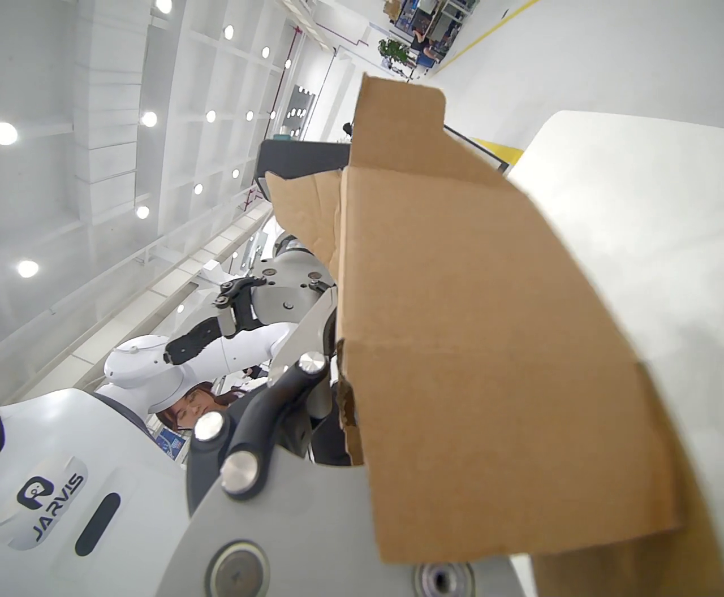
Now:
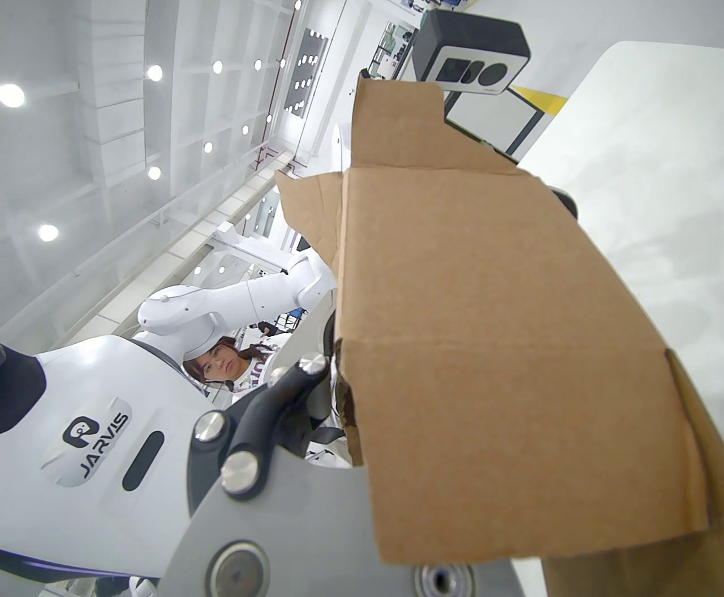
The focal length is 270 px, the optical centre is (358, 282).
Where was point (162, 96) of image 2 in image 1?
[155, 141]
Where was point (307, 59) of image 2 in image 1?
[296, 111]
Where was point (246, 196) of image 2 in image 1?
[234, 235]
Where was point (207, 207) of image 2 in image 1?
[194, 245]
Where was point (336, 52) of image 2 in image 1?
[323, 106]
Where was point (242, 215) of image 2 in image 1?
[229, 253]
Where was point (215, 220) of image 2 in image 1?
[202, 258]
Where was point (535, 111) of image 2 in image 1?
[500, 162]
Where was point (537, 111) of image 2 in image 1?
[501, 162]
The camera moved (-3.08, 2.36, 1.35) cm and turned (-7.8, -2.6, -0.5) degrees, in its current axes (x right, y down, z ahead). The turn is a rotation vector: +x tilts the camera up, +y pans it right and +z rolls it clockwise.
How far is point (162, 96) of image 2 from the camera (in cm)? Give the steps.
Match in image 1: (155, 141)
Lens distortion: too large to triangulate
Depth: about 399.2 cm
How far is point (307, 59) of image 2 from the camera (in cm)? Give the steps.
Match in image 1: (296, 111)
Lens distortion: too large to triangulate
Depth: about 565.8 cm
